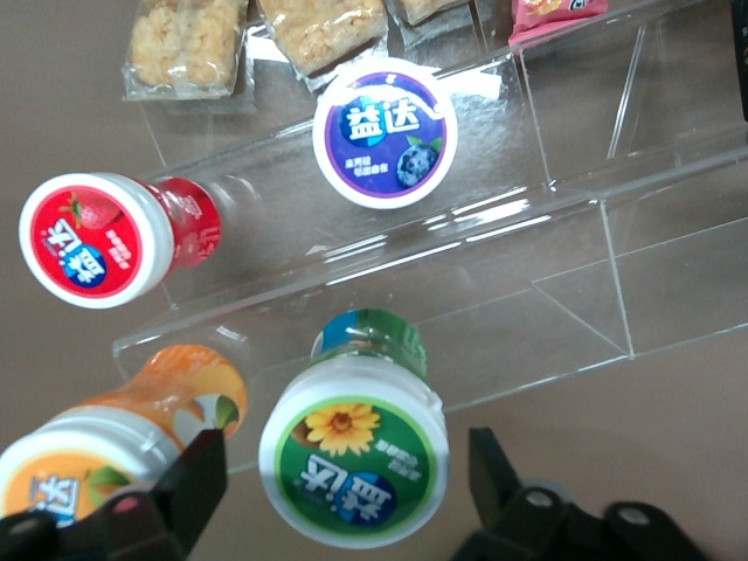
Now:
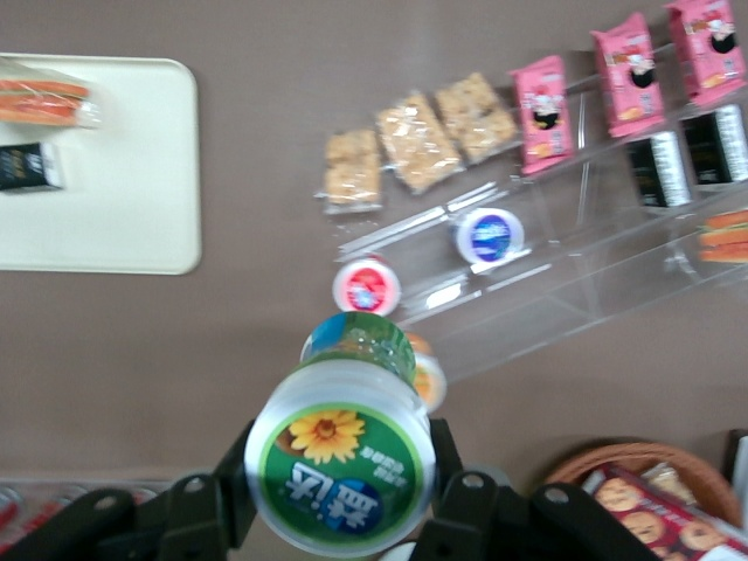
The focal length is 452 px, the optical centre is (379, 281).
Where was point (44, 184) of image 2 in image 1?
out of view
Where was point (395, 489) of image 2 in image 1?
moved
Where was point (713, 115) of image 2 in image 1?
out of view
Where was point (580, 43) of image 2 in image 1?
out of view
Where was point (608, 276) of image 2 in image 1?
[644, 263]
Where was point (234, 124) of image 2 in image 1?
out of view
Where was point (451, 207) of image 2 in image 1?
hidden
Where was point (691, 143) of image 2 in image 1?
out of view
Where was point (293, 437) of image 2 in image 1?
moved
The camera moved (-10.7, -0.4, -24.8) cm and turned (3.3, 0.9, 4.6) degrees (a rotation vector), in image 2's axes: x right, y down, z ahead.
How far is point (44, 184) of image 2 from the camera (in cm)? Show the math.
Same point in image 1: out of view, so can't triangulate
Estimated depth ≈ 55.3 cm
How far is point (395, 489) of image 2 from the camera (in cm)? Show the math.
Same point in image 1: it moved, so can't triangulate
Estimated depth ≈ 12.6 cm
